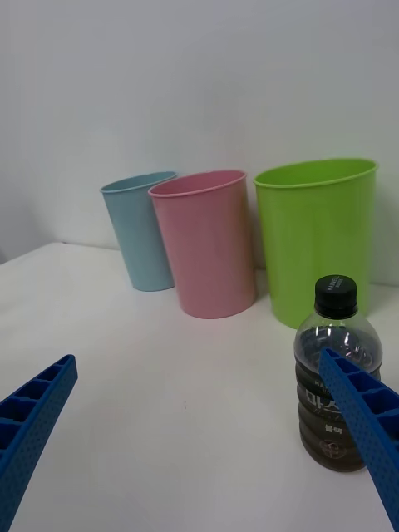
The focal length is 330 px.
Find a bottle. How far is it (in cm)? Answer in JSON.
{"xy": [336, 318], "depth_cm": 24.5}
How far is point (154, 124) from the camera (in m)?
0.695
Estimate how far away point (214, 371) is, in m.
0.444
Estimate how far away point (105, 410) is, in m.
0.416
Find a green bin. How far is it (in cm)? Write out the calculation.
Position in the image: (307, 222)
Edges: (263, 249), (370, 235)
Size in the image = √((370 − 263)² + (249 − 235)²) = 108 px
Real size ≈ 14.2 cm
Distance = focal length × real size / size in the image = 330 × 14.2 / 108 = 43.4 cm
